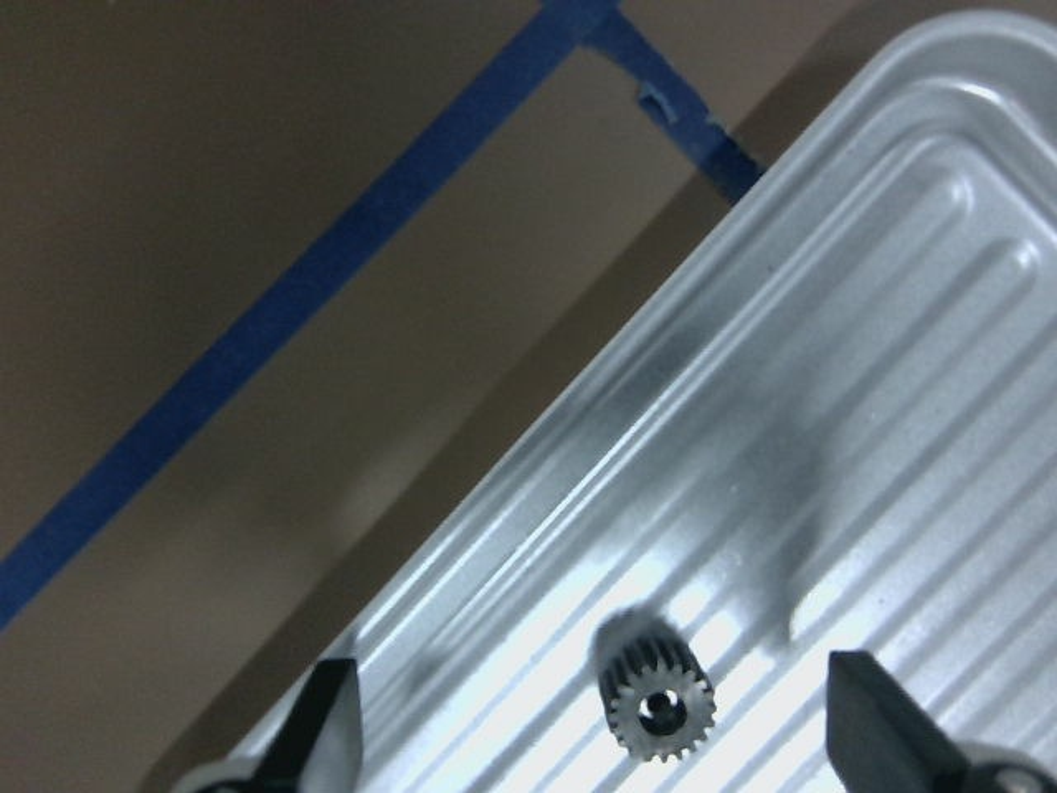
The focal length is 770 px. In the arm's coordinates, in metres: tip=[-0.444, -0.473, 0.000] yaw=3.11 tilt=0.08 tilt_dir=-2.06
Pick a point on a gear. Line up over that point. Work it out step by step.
Gear: pixel (658, 694)
Going straight down, the gripper lands at: (588, 673)
Error right in the image ≈ 0.012 m
Error up in the image ≈ -0.001 m
Image right, in the arm's axes = (cos(yaw), sin(yaw)) = (cos(3.11), sin(3.11)) = (-1.000, 0.032)
Image up, in the arm's axes = (-sin(yaw), cos(yaw)) = (-0.032, -1.000)
Move = error right × image right + error up × image up = 0.012 × (-1.000, 0.032) + (-0.001) × (-0.032, -1.000) = (-0.012, 0.001) m
New position = tip + move = (-0.444, -0.473) + (-0.012, 0.001) = (-0.456, -0.472) m
Length of the move = √((-0.012)² + 0.001²) = 0.012 m
Lined up already (within 0.02 m)? 0.012 < 0.02, so yes
